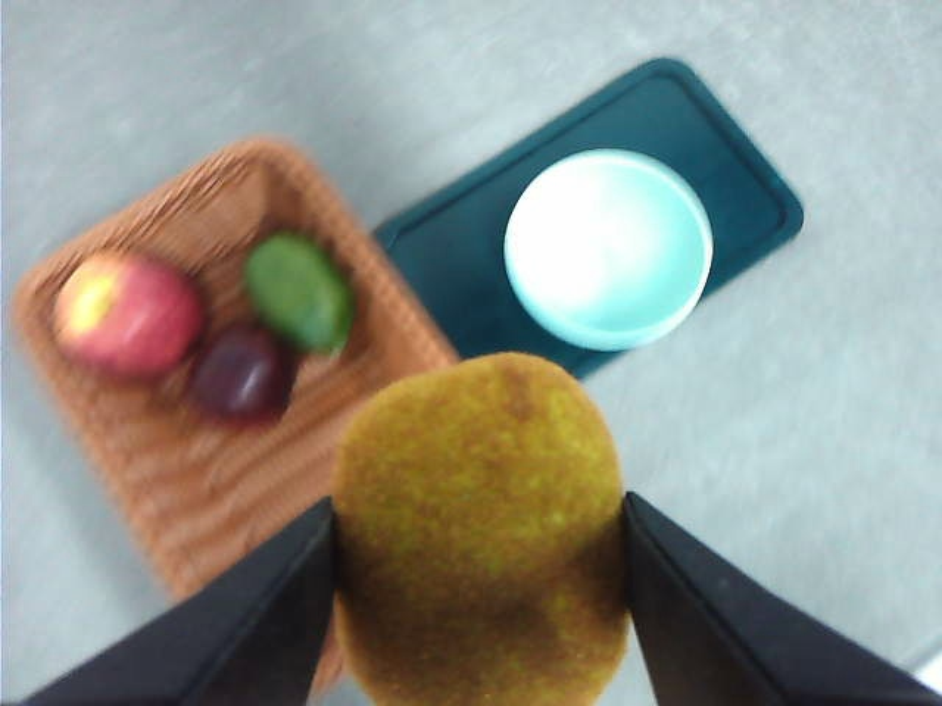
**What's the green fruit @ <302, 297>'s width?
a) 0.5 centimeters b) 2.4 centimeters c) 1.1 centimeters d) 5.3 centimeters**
d) 5.3 centimeters

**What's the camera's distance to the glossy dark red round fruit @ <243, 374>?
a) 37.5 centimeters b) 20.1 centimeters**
a) 37.5 centimeters

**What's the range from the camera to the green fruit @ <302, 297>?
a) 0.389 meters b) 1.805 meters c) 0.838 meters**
a) 0.389 meters

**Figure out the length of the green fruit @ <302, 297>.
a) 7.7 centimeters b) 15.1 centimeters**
a) 7.7 centimeters

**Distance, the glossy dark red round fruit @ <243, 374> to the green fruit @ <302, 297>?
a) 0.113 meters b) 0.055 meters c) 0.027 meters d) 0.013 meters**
b) 0.055 meters

